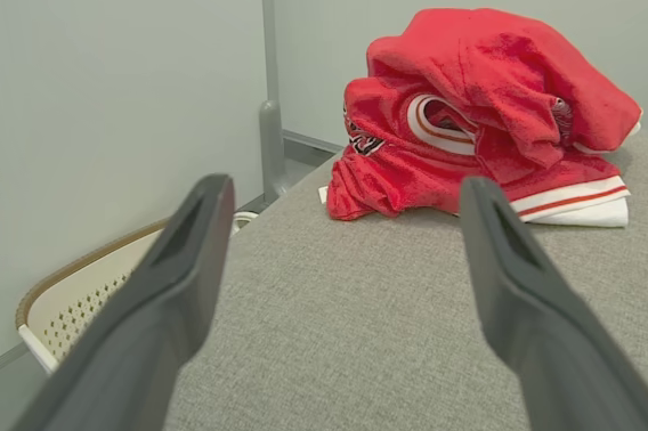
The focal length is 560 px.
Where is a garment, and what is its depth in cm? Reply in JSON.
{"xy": [479, 114], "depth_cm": 35.0}
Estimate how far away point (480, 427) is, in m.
0.26
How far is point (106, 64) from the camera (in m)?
0.64
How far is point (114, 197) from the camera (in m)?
0.71
